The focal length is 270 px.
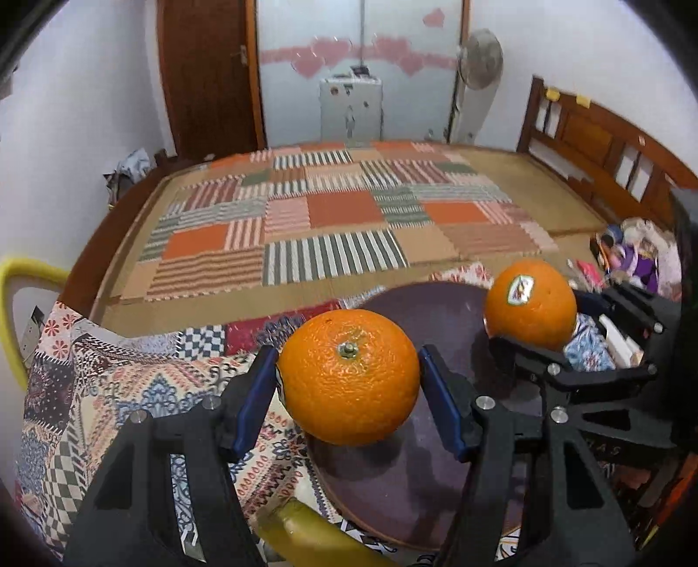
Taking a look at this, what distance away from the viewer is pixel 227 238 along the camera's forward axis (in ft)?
1.94

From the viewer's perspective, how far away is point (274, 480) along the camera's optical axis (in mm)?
127

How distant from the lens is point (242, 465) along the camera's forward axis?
0.430 ft

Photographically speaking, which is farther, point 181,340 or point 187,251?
point 187,251

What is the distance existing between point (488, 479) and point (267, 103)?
2.00 meters

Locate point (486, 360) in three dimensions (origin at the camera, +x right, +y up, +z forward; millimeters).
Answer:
(100, -58, 173)

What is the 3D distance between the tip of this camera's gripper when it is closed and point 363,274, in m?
0.39

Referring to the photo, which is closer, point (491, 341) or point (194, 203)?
point (491, 341)

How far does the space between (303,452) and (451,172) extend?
986 millimetres

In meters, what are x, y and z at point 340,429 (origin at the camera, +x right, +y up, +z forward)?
(-0.004, -0.055, 0.089)

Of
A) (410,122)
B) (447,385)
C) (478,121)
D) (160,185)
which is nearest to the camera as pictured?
(447,385)

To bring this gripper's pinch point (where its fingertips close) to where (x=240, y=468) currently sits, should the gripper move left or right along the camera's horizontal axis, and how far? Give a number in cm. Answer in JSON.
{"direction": "left", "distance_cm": 7.0}

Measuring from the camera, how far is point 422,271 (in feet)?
1.71

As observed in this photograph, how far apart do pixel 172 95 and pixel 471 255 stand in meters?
2.63

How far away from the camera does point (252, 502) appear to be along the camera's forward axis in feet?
0.37

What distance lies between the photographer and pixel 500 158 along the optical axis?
42.83 inches

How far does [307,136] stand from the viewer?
1722 millimetres

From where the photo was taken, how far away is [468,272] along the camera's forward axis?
1.712 ft

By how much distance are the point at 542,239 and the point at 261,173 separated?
0.92 m

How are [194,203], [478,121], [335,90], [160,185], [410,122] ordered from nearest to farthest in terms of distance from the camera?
[194,203], [160,185], [335,90], [478,121], [410,122]

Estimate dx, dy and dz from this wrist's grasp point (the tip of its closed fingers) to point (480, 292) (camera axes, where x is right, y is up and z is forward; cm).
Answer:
(10.6, 2.5, 7.1)

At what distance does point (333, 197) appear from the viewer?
0.71m

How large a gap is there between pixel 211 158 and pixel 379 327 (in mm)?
2655

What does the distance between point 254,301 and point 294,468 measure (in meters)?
0.37

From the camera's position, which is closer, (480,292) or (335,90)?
(480,292)

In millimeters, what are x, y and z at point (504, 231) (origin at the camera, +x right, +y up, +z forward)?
(422, 135, 635)

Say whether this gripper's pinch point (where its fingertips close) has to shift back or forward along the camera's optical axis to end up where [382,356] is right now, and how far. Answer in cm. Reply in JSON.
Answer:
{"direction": "back", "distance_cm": 3.2}
